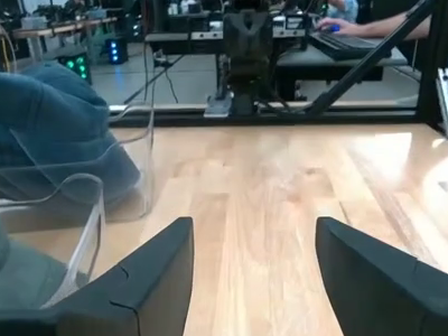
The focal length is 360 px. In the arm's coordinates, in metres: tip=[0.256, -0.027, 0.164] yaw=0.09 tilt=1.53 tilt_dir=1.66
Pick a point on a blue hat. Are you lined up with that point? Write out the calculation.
Blue hat: at (35, 128)
Going straight down, the gripper lands: below the picture
Error right in the picture ≈ -0.210 m
Error up in the picture ≈ 0.281 m
Picture right, in the arm's axes = (cos(yaw), sin(yaw)) = (cos(0.09), sin(0.09)) = (0.996, 0.090)
Picture up, in the arm's axes = (-sin(yaw), cos(yaw)) = (-0.090, 0.996)
Move = error right × picture right + error up × picture up = -0.210 × (0.996, 0.090) + 0.281 × (-0.090, 0.996) = (-0.234, 0.261) m
New position = tip + move = (0.256, -0.027) + (-0.234, 0.261) = (0.022, 0.234) m
Distance to move = √((-0.234)² + 0.261²) = 0.351 m
Lined up (within 0.02 m)? 0.351 ≥ 0.02, so no
